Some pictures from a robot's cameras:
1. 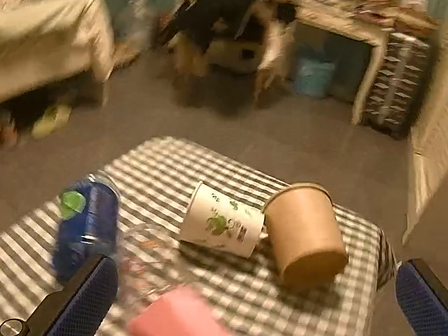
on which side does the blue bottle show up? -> left
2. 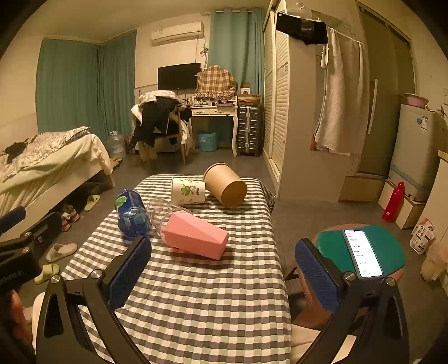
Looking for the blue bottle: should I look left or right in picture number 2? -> left
